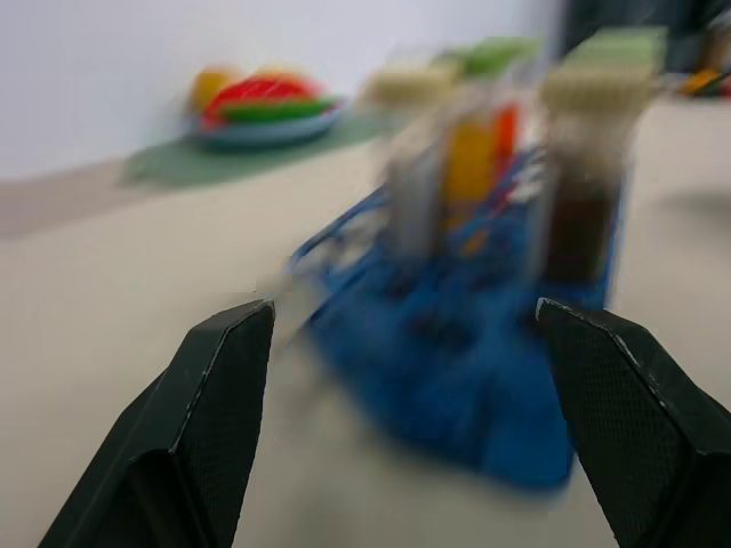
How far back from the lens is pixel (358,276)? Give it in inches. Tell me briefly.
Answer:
The depth of pixel (358,276) is 8.9 inches.
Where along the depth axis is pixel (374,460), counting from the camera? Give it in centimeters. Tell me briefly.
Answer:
Relative to the camera, pixel (374,460) sits at a depth of 14.9 centimeters.
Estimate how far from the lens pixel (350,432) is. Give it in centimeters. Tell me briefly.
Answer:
From the viewpoint of this photo, pixel (350,432) is 16.1 centimeters away.
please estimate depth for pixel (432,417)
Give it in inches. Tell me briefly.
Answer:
Measured from the camera, pixel (432,417) is 6.1 inches away.
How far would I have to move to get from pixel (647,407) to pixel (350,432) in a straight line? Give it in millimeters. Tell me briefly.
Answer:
A straight line from pixel (647,407) to pixel (350,432) would be 113 millimeters long.
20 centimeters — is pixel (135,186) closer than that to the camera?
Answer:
no
